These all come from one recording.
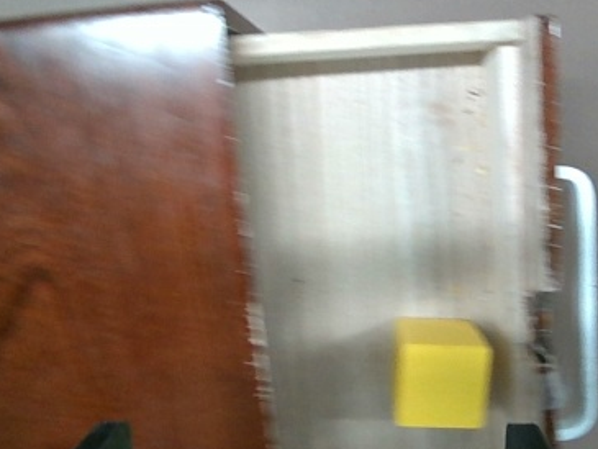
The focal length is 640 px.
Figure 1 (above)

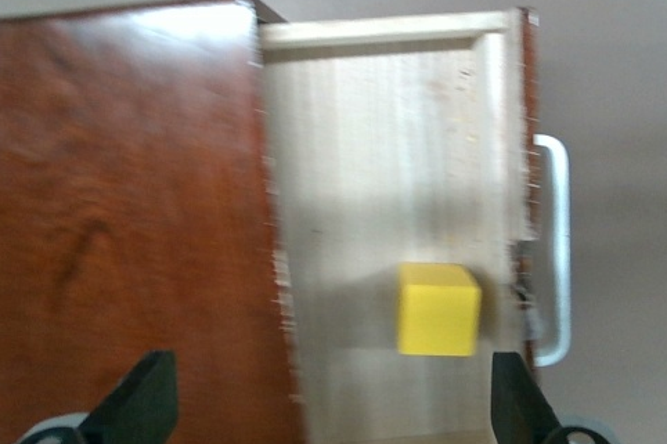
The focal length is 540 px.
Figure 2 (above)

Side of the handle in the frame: right.
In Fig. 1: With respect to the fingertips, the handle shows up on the right side of the frame.
